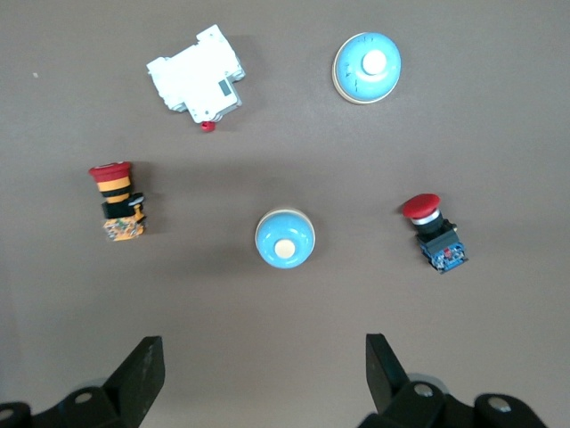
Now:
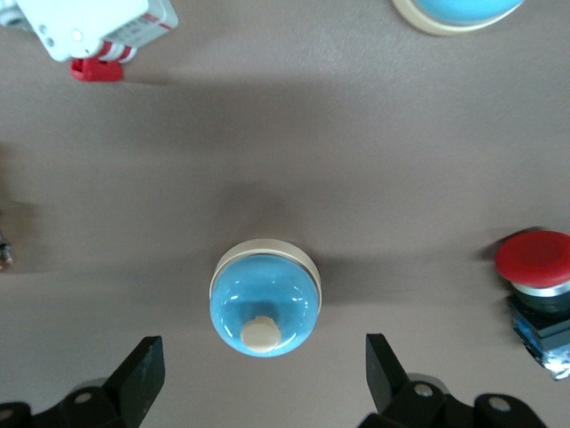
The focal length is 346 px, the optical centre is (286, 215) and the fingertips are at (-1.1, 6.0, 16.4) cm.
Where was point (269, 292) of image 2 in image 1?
[287, 231]
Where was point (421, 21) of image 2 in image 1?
[352, 100]
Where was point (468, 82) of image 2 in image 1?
[377, 124]
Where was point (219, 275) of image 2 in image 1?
[260, 225]
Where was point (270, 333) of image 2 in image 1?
[289, 247]
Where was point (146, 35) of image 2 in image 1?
[229, 109]
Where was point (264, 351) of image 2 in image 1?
[286, 258]
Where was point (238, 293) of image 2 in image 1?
[270, 232]
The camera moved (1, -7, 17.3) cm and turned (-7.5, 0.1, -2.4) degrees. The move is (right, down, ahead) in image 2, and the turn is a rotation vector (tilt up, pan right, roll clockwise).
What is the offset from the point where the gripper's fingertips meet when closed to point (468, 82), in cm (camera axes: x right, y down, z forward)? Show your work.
In image 1: (377, 124)
Lens distortion: small
Corrected for the turn = (377, 124) rotated by (7.5, -0.1, 2.4) degrees = (385, 78)
Parallax in x = 385 - 468 = -83 px
Pixels from centre = 385 - 286 = 99 px
Depth = (focal length * move right - pixels from centre * move ahead) / parallax = (346 * 1 - 99 * 17.3) / (-83) = (346 - 1712.7) / (-83) = -1366.7 / (-83) = 16.5 cm
Right of the camera = (x - centre x) * depth / focal length = (468 - 286) * 16.5 / 346 = 8.7 cm
Down from the camera = (y - centre y) * depth / focal length = (82 - 215) * 16.5 / 346 = -6.3 cm
From the fingertips = (right, down, depth) - fingertips = (8.7, -6.3, 16.5) - (-1.1, 6.0, 16.4) = (9.8, -12.3, 0.1) cm
Between the fingers? no
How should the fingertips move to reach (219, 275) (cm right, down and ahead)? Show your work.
In image 1: (260, 225)
Lens distortion: small
Corrected for the turn = (260, 225) rotated by (7.5, -0.1, 2.4) degrees = (260, 178)
Parallax in y = 178 - 275 = -97 px
Pixels from centre = 178 - 215 = -37 px
Depth = (focal length * move down - pixels from centre * move ahead) / parallax = (346 * (-7) - (-37) * 17.3) / (-97) = (-2422 - (-640.1)) / (-97) = -1781.9 / (-97) = 18.4 cm
Right of the camera = (x - centre x) * depth / focal length = (219 - 286) * 18.4 / 346 = -3.6 cm
Down from the camera = (y - centre y) * depth / focal length = (275 - 215) * 18.4 / 346 = 3.2 cm
From the fingertips = (right, down, depth) - fingertips = (-3.6, 3.2, 18.4) - (-1.1, 6.0, 16.4) = (-2.5, -2.8, 2.0) cm
Between the fingers? no
